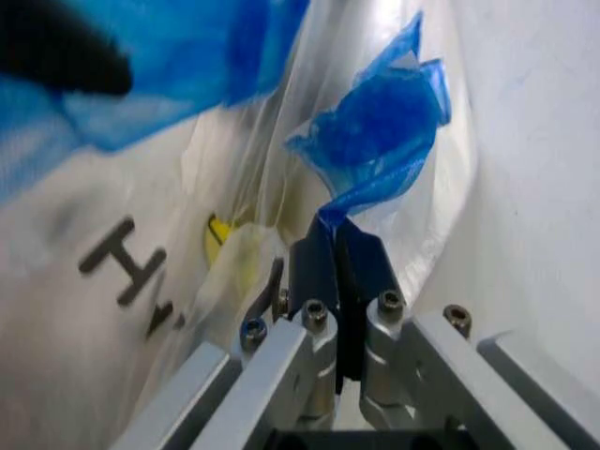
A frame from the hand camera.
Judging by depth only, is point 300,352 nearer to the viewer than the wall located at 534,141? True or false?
True
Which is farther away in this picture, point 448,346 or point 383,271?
Point 383,271
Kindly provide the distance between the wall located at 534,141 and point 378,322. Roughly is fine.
~18cm
